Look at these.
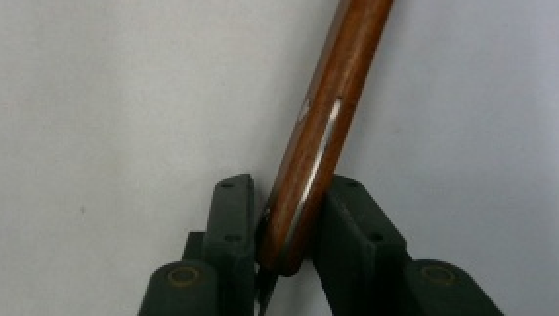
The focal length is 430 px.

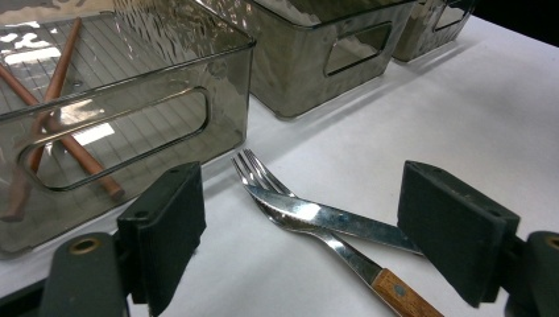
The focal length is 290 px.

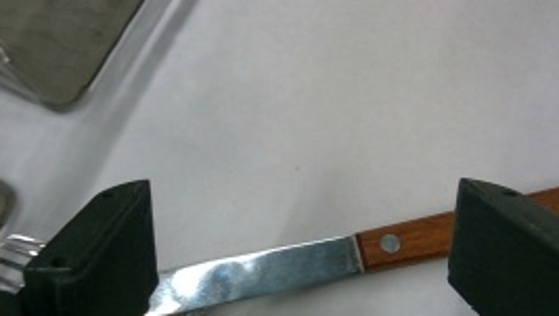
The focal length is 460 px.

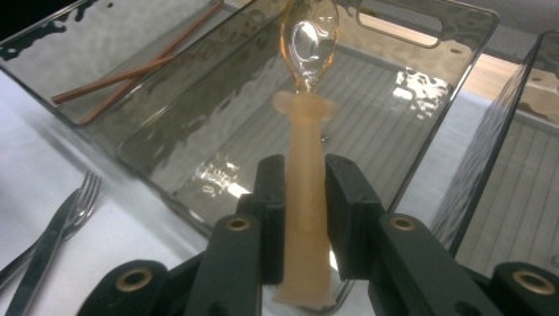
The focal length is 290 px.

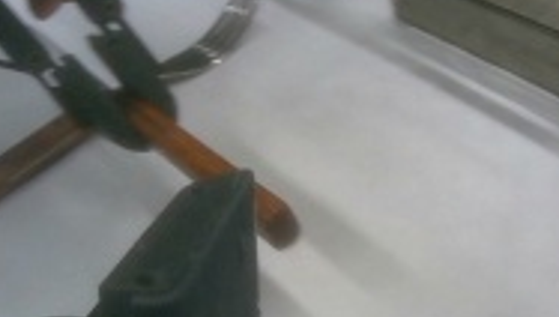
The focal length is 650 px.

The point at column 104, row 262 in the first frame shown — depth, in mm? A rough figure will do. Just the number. 107
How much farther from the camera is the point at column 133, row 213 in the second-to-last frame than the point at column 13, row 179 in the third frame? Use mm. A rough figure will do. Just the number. 57
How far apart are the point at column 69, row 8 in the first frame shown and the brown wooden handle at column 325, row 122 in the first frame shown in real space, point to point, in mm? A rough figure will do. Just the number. 78
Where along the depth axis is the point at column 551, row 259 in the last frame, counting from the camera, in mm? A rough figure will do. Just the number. 198
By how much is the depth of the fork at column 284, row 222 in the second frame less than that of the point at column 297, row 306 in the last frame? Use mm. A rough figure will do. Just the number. 49
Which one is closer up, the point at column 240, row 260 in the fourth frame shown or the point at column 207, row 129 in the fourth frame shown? point at column 240, row 260 in the fourth frame shown
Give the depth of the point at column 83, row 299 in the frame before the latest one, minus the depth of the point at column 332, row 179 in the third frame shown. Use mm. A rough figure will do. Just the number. 36
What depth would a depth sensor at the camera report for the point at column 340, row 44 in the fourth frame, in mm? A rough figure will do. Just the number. 329
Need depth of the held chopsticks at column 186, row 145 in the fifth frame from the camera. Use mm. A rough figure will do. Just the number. 232
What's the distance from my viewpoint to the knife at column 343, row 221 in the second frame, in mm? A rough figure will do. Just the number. 166
